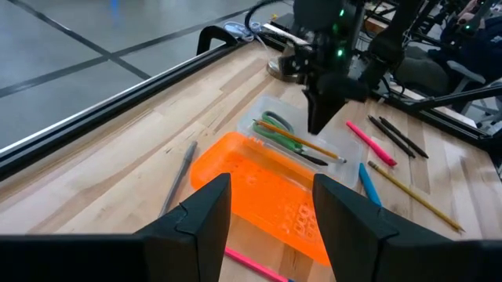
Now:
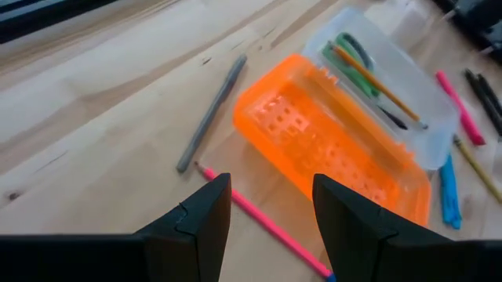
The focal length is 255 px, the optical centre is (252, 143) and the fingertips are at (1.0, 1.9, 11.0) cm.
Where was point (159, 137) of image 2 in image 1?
[140, 207]
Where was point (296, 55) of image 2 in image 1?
[231, 132]
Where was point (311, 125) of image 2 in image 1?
[254, 178]
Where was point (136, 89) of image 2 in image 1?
[121, 178]
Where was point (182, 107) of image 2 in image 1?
[154, 184]
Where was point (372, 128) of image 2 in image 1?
[298, 169]
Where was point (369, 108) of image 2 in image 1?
[294, 157]
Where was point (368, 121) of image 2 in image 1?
[293, 165]
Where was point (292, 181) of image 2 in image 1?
[245, 219]
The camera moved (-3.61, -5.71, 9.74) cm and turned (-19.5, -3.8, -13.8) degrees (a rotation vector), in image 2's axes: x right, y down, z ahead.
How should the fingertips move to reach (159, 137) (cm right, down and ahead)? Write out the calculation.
In image 1: (140, 207)
Lens distortion: small
With the camera's turn undone = (140, 207) rotated by (19.5, 3.8, 13.8) degrees = (159, 94)
Shift in y = 94 - 137 = -43 px
Pixels from centre = 94 - 143 = -49 px
Depth = (focal length × move down - pixels from centre × move ahead) / shift = (255 × (-5.71) - (-49) × 9.74) / (-43) = (-1456.05 - (-477.26)) / (-43) = -978.79 / (-43) = 22.8 cm
Right of the camera ≈ -8.5 cm
Down from the camera ≈ -0.5 cm
From the fingertips = (right, down, depth) - fingertips = (-8.5, -0.5, 22.8) - (1.0, 1.9, 11.0) = (-9.5, -2.4, 11.8) cm
Between the fingers? no
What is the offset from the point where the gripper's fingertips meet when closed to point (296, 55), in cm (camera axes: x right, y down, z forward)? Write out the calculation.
In image 1: (231, 132)
Lens distortion: small
With the camera's turn undone = (231, 132) rotated by (19.5, 3.8, 13.8) degrees = (261, 38)
Shift in x = 261 - 296 = -35 px
Pixels from centre = 261 - 252 = 9 px
Depth = (focal length × move right - pixels from centre × move ahead) / shift = (255 × (-3.61) - 9 × 9.74) / (-35) = (-920.55 - 87.66) / (-35) = -1008.21 / (-35) = 28.8 cm
Right of the camera = (x - centre x) × depth / focal length = (296 - 252) × 28.8 / 255 = 5.0 cm
Down from the camera = (y - centre y) × depth / focal length = (55 - 143) × 28.8 / 255 = -9.9 cm
From the fingertips = (right, down, depth) - fingertips = (5.0, -9.9, 28.8) - (1.0, 1.9, 11.0) = (4.0, -11.8, 17.8) cm
Between the fingers? no
